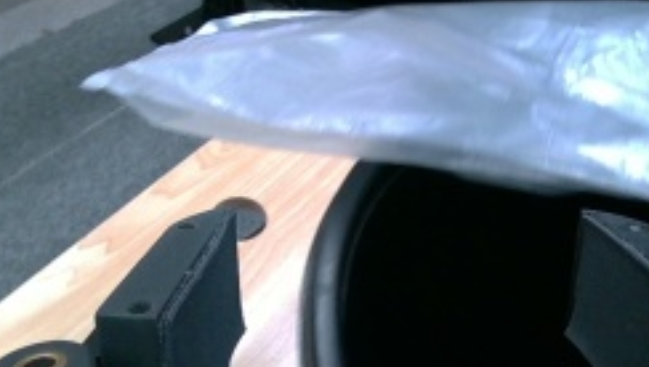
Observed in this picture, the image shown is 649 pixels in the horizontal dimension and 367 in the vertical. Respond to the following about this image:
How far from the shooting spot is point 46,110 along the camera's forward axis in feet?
4.948

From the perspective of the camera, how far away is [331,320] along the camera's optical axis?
16.1 centimetres

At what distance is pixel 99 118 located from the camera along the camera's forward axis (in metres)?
1.506

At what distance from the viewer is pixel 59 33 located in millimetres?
1722

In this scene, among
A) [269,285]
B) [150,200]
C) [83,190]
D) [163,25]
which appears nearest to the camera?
[269,285]

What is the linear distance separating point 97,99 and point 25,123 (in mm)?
181

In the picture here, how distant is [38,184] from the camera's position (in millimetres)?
1344

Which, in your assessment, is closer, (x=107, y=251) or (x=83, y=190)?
(x=107, y=251)

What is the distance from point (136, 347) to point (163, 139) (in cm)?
146.8

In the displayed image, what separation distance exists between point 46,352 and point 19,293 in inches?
17.39

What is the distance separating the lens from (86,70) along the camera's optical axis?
1.628 meters

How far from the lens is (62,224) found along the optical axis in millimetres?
1276

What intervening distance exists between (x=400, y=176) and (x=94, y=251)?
1.121 ft

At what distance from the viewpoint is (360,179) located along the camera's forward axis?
199 millimetres

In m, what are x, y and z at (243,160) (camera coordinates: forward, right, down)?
(0.565, -0.077, -0.021)

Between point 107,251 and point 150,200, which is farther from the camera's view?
point 150,200

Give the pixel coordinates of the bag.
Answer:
(591, 99)

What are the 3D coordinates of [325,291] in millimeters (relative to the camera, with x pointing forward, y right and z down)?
(167, 1, 31)
